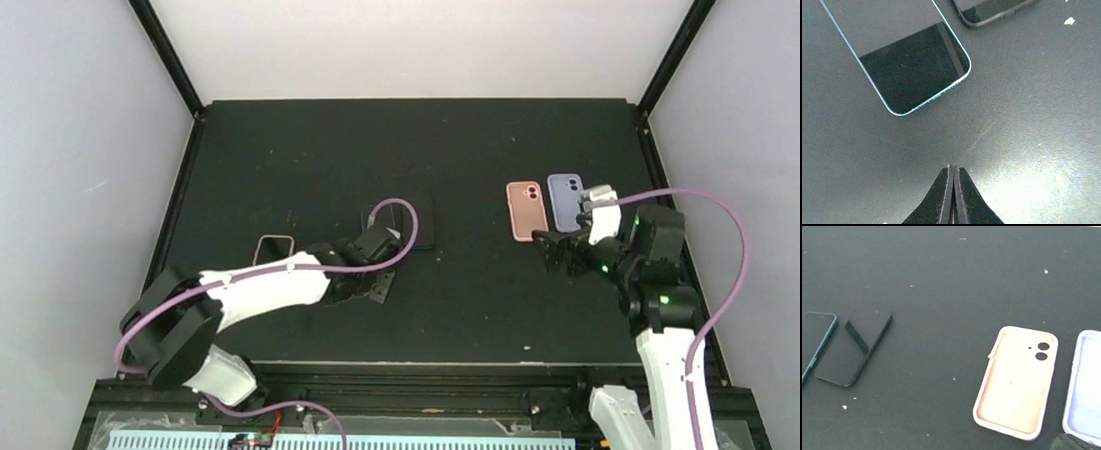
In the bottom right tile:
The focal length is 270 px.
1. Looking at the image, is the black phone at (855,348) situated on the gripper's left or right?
left
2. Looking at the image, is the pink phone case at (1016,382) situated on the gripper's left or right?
right
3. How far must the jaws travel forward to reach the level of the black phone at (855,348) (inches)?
12.2
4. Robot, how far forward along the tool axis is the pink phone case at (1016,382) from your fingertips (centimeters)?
22.4
